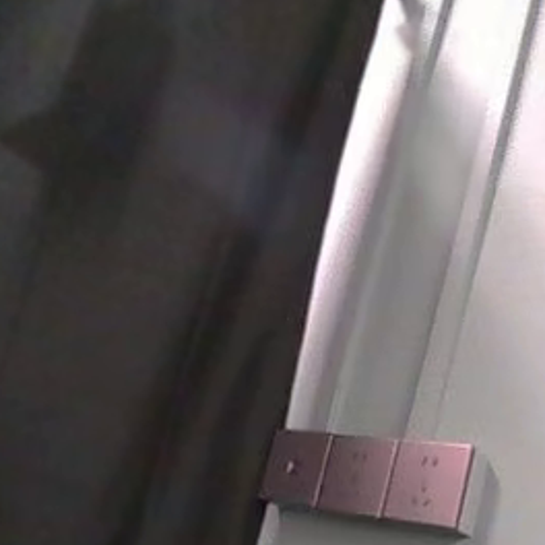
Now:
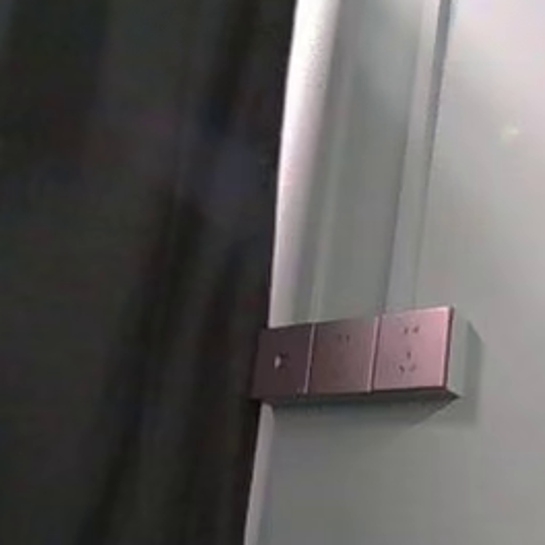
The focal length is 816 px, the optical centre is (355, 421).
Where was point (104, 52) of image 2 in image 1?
[158, 137]
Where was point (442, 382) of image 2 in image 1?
[455, 523]
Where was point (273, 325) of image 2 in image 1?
[290, 427]
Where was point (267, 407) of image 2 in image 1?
[273, 508]
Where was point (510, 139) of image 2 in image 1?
out of view
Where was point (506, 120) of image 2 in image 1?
out of view
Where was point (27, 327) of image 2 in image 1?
[43, 409]
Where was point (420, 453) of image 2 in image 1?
out of view
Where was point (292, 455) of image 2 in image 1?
out of view
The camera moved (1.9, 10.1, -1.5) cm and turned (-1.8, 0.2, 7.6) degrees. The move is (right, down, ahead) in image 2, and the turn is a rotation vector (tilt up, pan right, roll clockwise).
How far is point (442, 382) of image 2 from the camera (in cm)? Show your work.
Same point in image 1: (455, 523)
Lens distortion: small
Corrected for the turn = (455, 523) rotated by (1.8, -0.2, -7.6) degrees = (463, 483)
Parallax in y = 483 - 382 = 101 px
Pixels from centre = 483 - 421 = 62 px
Depth = (focal length × move down - pixels from centre × move ahead) / parallax = (816 × 10.1 - 62 × (-1.5)) / 101 = (8241.6 - (-93)) / 101 = 8334.6 / 101 = 82.5 cm
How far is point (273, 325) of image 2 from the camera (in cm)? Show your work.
Same point in image 1: (290, 427)
Lens distortion: small
Corrected for the turn = (290, 427) rotated by (1.8, -0.2, -7.6) degrees = (287, 410)
Parallax in y = 410 - 325 = 85 px
Pixels from centre = 410 - 421 = -11 px
Depth = (focal length × move down - pixels from centre × move ahead) / parallax = (816 × 10.1 - (-11) × (-1.5)) / 85 = (8241.6 - 16.5) / 85 = 8225.1 / 85 = 96.8 cm
